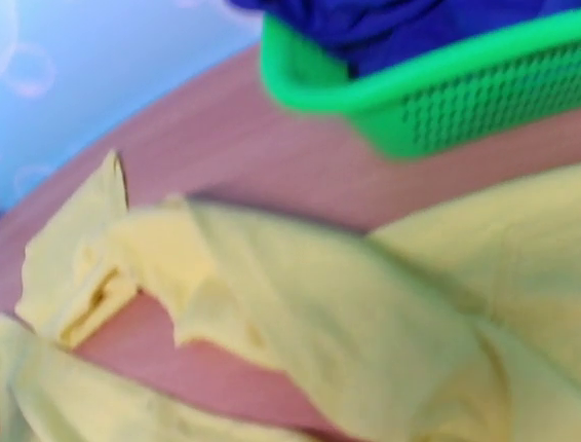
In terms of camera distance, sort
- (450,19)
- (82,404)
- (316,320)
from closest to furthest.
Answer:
(316,320) < (450,19) < (82,404)

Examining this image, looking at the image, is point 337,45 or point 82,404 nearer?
point 337,45

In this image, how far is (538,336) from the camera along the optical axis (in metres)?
0.179

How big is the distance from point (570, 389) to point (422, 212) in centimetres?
13.5

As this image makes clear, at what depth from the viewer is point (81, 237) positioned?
1.515 ft

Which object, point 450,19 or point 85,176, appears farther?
point 85,176

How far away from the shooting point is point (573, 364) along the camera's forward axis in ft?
0.533

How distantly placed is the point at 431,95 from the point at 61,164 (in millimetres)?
686

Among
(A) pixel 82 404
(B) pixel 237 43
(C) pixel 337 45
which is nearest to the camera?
(C) pixel 337 45

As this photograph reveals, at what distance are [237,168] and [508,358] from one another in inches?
10.60

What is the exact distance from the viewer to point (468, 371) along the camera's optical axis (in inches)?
6.55

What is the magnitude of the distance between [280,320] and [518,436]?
0.136 meters

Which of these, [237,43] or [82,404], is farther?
[237,43]

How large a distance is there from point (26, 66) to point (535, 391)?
69.4 cm

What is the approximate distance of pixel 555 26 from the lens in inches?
5.90

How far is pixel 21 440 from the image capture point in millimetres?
344

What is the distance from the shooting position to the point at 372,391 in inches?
7.12

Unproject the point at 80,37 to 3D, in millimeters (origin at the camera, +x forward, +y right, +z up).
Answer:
(496, -284, 258)

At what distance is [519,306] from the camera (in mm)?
192

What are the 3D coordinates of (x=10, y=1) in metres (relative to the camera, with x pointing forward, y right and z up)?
(0.426, -0.377, 0.313)

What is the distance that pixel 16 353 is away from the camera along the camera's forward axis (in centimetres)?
43.4

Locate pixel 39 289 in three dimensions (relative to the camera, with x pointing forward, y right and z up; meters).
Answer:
(0.466, -0.313, -0.078)

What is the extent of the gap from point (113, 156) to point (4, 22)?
28.0 cm
